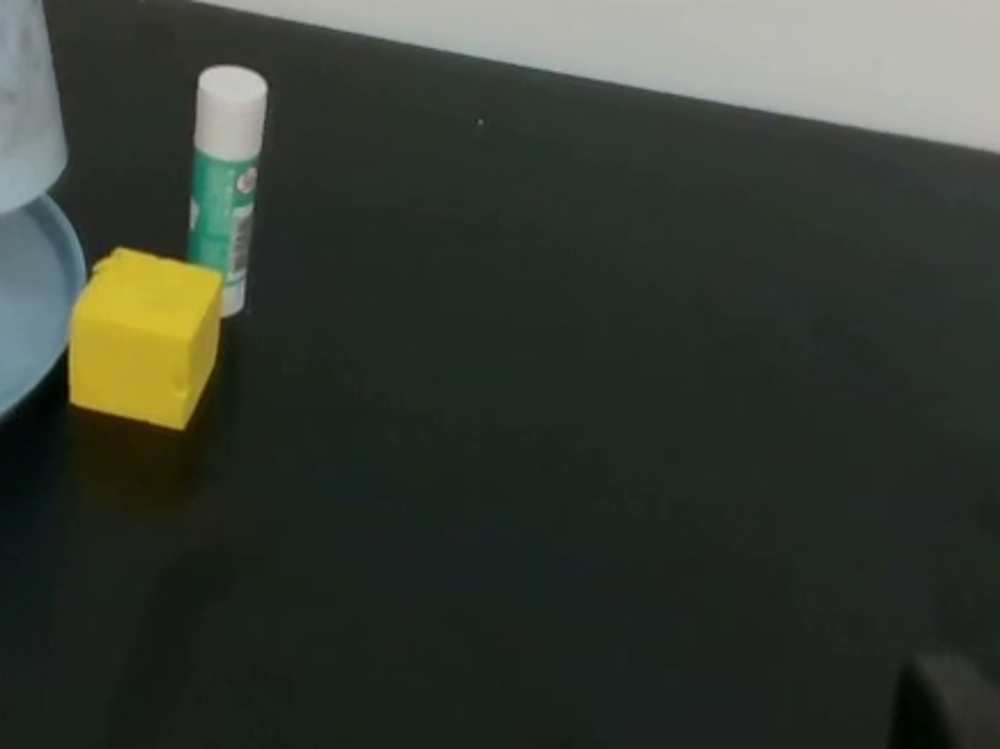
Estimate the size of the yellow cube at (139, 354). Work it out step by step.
True span ≈ 4.1 cm
Endpoints: (125, 417), (162, 259)
Span in the image = √((162 − 125)² + (417 − 259)²) = 162 px
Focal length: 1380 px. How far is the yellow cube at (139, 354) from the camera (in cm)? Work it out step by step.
Distance from the camera = focal length × true span ÷ span in the image = 1380 × 4.1 ÷ 162 = 34.9 cm
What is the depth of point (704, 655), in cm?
32.4
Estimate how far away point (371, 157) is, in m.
0.458
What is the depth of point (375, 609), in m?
0.318
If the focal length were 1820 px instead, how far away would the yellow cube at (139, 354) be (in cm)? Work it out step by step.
Distance from the camera = focal length × true span ÷ span in the image = 1820 × 4.1 ÷ 162 = 46.1 cm
